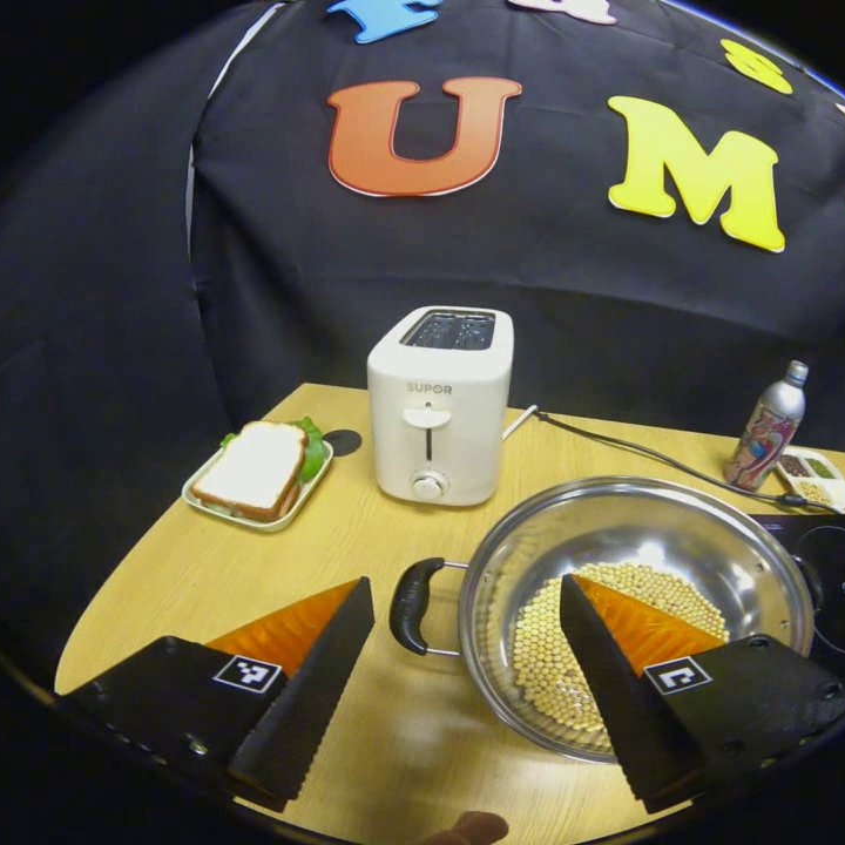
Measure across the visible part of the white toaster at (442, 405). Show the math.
Physical size ≈ 11.2 cm
Edge pixels: (368, 397), (505, 412)
Size in the image = √((505 - 368)² + (412 - 397)²) = 138 px
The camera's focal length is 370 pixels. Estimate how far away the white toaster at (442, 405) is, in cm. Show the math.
Depth = focal length × physical size / size in the image = 370 × 11.2 / 138 = 30.0 cm
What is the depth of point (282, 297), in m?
0.546
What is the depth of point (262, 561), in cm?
27.2
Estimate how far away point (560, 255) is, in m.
0.514
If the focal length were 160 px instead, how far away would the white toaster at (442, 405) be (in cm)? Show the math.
Depth = focal length × physical size / size in the image = 160 × 11.2 / 138 = 13.0 cm
